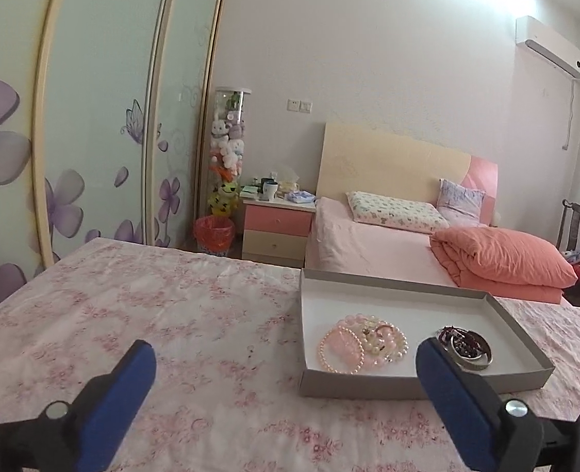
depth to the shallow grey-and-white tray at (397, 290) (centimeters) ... 45.9
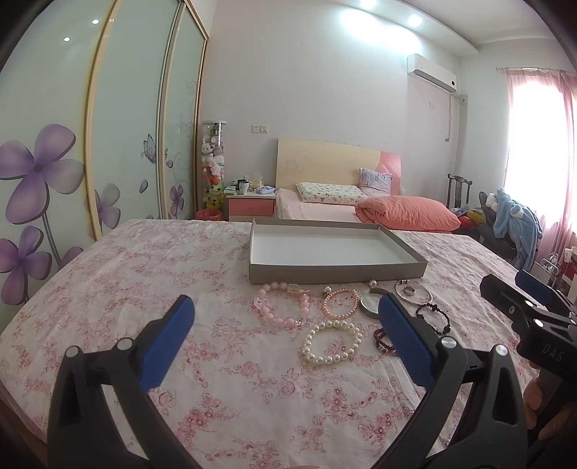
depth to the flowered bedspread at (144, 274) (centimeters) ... 31.4
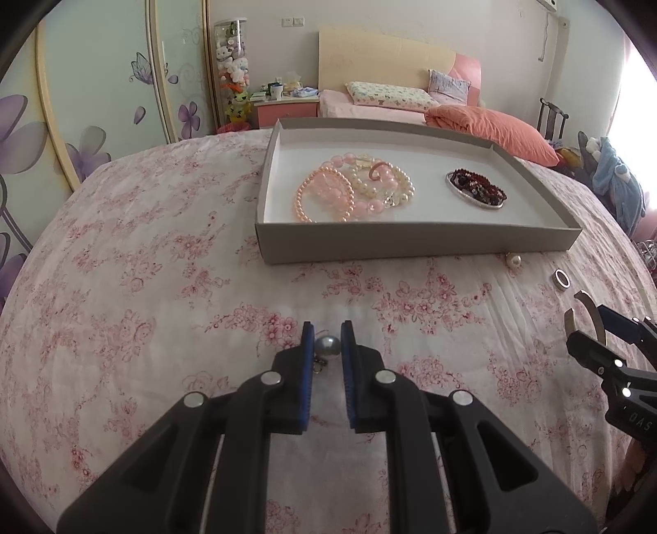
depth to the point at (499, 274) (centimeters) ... 16.7
